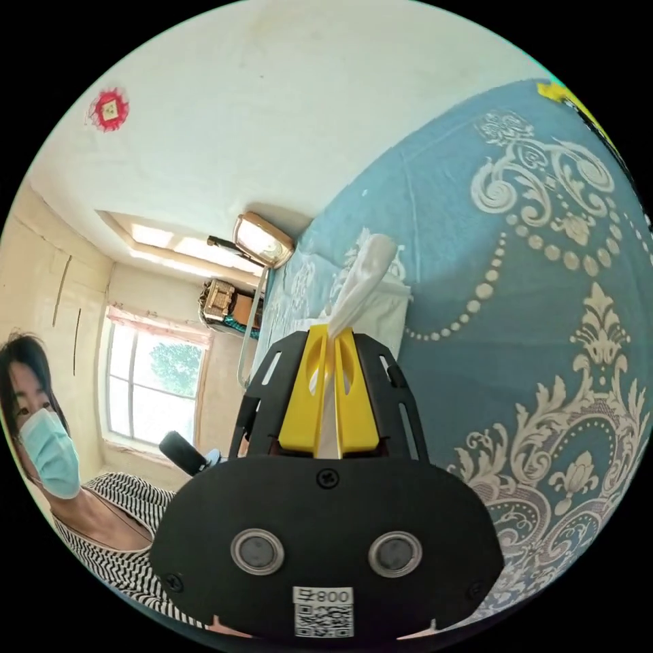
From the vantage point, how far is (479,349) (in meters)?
0.186

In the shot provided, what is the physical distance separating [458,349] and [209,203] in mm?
1327

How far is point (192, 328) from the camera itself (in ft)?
9.721

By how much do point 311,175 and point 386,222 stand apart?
0.484m

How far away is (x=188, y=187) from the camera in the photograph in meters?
0.690

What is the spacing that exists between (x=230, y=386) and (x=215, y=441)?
4.330ft

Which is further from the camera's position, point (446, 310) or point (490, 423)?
point (446, 310)

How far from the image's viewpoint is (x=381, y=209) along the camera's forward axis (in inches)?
16.39

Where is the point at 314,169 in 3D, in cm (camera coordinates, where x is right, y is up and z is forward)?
(-5.5, 62.9, 58.6)

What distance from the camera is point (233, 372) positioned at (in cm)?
336.2

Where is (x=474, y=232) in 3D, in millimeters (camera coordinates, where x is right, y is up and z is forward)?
(212, 144, 208)

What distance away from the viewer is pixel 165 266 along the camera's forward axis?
7.421 ft

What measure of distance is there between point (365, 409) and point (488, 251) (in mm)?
269

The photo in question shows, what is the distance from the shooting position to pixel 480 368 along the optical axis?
0.587 feet

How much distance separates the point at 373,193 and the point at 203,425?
172.98 inches

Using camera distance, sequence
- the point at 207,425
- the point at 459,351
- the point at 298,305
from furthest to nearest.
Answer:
the point at 207,425 > the point at 298,305 > the point at 459,351

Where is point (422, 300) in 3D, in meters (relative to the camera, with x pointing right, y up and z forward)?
(0.148, 0.050, 0.280)

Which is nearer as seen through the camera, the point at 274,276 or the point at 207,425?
the point at 274,276

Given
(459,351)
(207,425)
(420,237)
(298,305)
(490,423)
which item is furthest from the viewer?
(207,425)

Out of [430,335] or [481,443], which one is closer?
[481,443]

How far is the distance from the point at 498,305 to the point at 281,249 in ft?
3.884

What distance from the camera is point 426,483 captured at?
41mm

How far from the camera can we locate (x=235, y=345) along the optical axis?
3.384 meters
